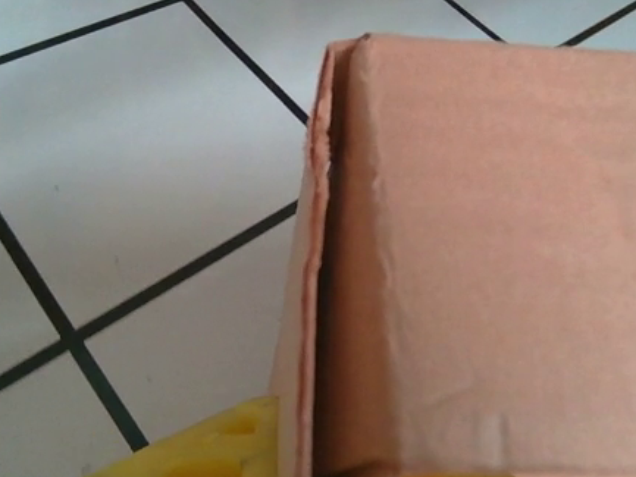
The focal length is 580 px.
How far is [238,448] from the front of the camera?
75 millimetres

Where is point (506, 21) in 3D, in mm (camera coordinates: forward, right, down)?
(250, 80, -93)

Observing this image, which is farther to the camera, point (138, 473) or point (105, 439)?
point (105, 439)

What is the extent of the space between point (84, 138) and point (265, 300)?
0.08m

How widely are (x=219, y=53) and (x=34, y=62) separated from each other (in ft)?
0.21

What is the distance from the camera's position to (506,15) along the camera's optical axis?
25.3 centimetres

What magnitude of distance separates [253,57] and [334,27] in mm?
39

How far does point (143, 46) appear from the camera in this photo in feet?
0.66

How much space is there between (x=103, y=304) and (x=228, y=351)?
0.114 ft

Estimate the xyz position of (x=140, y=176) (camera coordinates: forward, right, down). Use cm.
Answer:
(17.1, -5.3, -1.9)

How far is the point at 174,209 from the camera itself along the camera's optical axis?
16.8cm

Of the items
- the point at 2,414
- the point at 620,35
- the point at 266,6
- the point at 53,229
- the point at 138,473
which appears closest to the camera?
the point at 138,473

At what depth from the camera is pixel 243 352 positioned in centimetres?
15.0

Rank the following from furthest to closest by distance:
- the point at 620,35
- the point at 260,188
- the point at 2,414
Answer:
the point at 620,35, the point at 260,188, the point at 2,414

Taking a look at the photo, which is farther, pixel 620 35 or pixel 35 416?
pixel 620 35

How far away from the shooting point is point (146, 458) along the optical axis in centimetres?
7.1

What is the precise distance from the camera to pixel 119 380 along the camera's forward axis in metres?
0.14

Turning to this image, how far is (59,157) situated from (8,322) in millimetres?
53

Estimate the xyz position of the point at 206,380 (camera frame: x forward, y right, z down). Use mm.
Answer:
(145, -28, 35)

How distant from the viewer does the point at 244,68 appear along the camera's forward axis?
204mm

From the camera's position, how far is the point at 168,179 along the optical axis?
0.17m

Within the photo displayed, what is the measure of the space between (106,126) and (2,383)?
0.08 meters

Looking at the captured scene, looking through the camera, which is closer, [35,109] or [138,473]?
[138,473]
